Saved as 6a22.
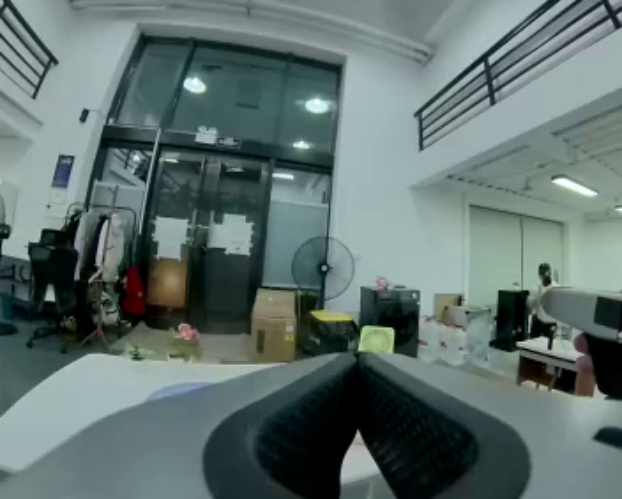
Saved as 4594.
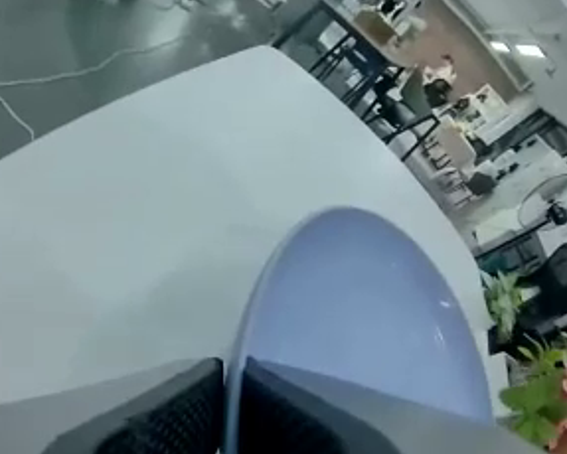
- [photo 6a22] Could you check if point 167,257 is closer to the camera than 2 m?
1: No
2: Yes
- 1: No
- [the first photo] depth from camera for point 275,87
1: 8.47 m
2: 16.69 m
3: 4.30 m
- 3: 4.30 m
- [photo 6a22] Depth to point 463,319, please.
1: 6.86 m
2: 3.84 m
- 2: 3.84 m
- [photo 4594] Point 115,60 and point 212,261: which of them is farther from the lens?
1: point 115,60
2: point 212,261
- 1: point 115,60
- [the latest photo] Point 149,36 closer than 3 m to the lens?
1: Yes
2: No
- 1: Yes
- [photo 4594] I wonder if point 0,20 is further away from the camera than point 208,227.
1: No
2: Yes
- 2: Yes
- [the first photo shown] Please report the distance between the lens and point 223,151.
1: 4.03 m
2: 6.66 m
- 1: 4.03 m
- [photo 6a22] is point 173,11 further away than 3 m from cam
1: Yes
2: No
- 1: Yes
